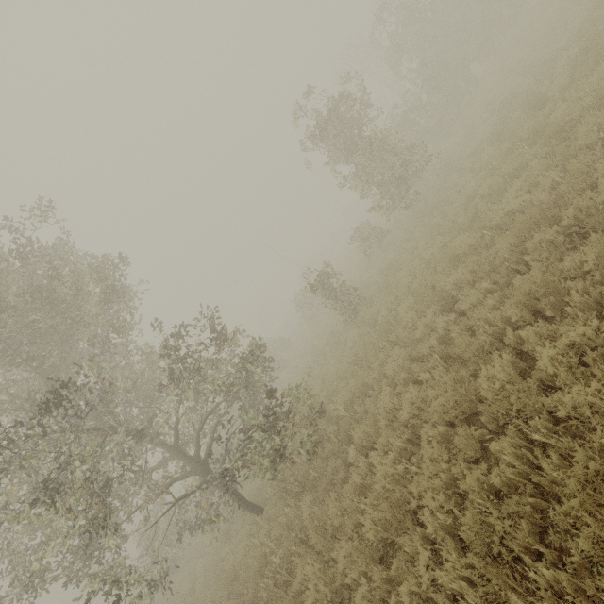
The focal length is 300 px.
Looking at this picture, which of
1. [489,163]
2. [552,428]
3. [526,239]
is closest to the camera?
[552,428]

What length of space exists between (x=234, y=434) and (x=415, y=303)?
6.74m

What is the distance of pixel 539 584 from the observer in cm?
298

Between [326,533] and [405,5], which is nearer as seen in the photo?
[326,533]

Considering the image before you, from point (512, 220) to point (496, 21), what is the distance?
18.2 m

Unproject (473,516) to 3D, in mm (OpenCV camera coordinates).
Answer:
(1967, 2466, 3469)

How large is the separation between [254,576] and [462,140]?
1976 cm

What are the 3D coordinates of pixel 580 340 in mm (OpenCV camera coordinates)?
(3535, 484, 3828)

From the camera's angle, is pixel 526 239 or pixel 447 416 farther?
pixel 526 239

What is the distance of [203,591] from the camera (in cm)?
1033

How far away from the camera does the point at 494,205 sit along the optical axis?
26.1 ft

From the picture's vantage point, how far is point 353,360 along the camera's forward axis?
33.8ft

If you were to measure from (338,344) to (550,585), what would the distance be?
414 inches

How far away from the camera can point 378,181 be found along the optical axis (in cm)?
1302

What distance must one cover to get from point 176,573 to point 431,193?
2404cm

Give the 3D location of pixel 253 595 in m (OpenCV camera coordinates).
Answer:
(-1.11, 6.68, 6.87)

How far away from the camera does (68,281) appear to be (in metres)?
8.79

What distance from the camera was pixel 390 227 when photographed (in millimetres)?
17859

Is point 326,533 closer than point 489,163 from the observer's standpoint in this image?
Yes

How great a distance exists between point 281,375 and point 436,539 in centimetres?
1879

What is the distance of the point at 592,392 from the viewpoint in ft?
10.1

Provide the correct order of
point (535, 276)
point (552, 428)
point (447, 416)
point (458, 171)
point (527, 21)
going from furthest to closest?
point (527, 21)
point (458, 171)
point (447, 416)
point (535, 276)
point (552, 428)

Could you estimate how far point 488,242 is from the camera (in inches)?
281
